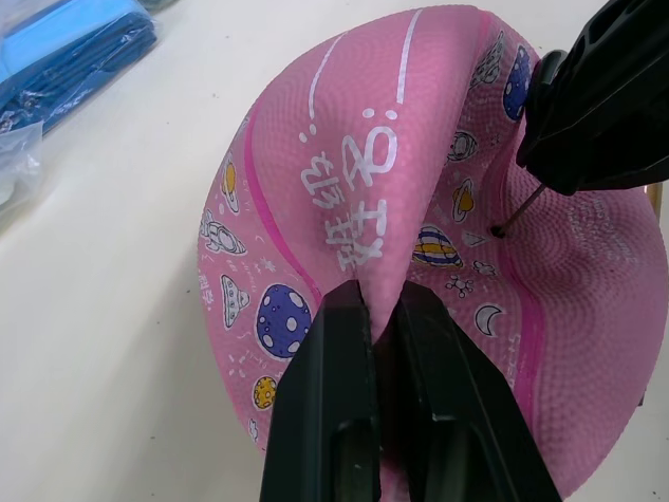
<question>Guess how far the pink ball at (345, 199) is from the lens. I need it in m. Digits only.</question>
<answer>0.090</answer>
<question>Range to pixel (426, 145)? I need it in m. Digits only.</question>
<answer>0.080</answer>
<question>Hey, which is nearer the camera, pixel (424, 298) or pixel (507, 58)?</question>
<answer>pixel (424, 298)</answer>
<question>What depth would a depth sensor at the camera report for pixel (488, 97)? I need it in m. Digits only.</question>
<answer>0.132</answer>
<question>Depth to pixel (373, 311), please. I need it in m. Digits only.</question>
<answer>0.076</answer>
